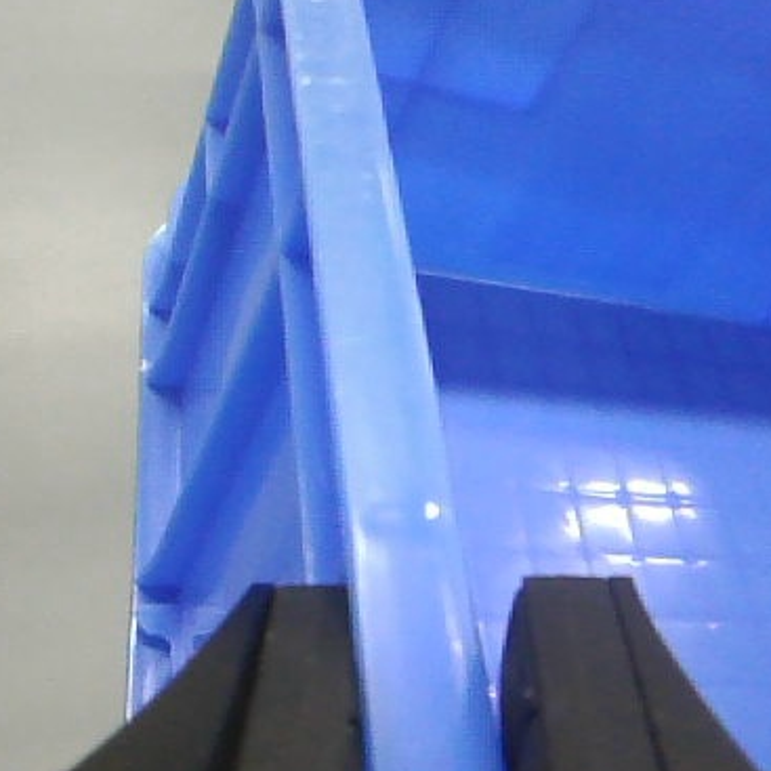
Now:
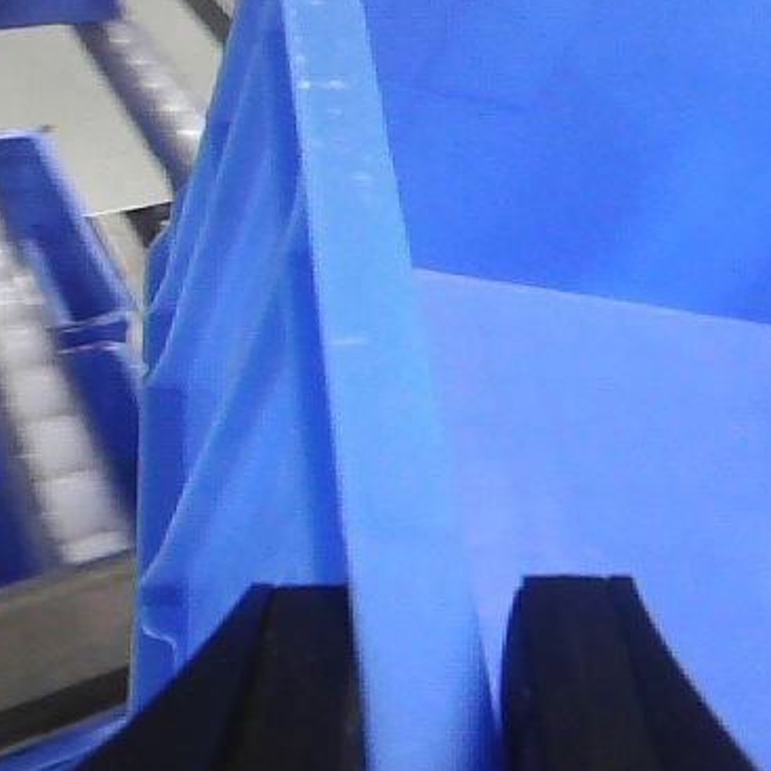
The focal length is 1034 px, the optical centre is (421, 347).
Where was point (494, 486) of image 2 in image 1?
[499, 484]
